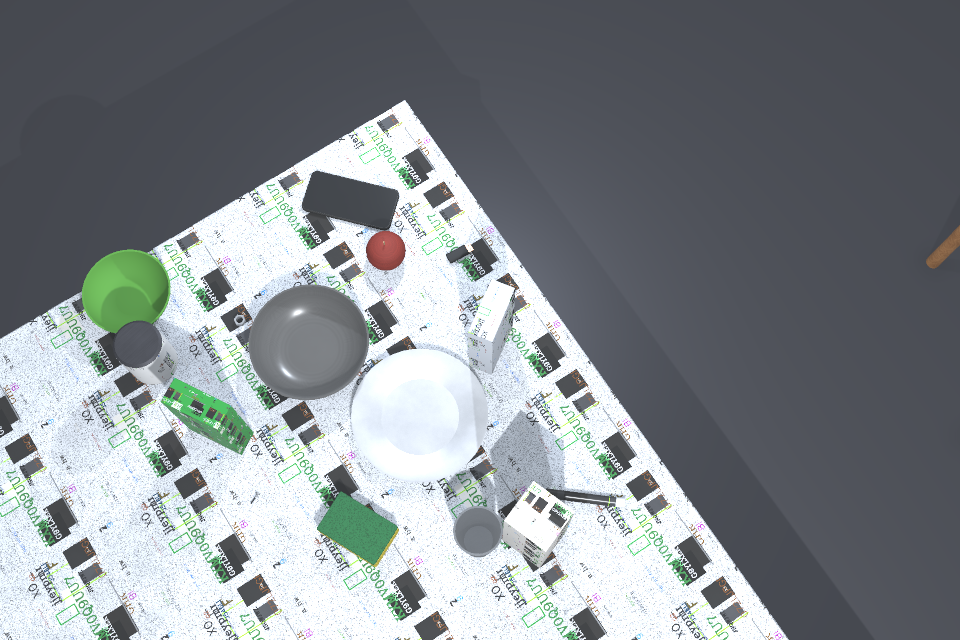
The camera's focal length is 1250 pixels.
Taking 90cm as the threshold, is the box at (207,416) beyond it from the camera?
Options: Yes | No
Yes
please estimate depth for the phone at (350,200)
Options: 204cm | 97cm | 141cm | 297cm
204cm
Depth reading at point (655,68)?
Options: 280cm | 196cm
280cm
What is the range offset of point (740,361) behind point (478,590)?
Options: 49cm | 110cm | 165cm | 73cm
73cm
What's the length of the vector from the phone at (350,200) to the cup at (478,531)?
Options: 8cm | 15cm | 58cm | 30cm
58cm
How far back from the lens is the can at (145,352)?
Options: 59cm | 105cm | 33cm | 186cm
186cm
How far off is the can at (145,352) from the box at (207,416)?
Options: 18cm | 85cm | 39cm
18cm
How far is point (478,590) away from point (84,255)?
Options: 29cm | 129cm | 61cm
129cm
